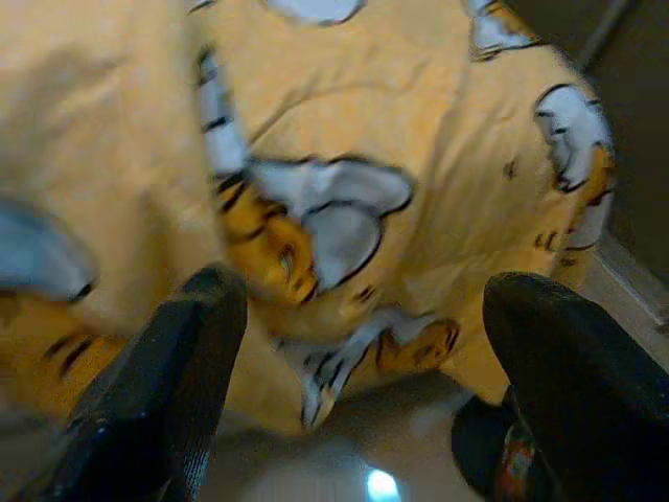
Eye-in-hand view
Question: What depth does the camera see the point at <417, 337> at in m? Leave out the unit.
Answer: 0.54

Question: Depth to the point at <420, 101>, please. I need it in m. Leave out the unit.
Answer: 0.38

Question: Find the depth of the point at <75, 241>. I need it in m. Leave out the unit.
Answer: 0.27

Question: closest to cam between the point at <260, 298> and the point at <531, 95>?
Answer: point at <260, 298>

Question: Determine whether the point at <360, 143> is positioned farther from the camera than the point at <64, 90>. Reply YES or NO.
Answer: YES

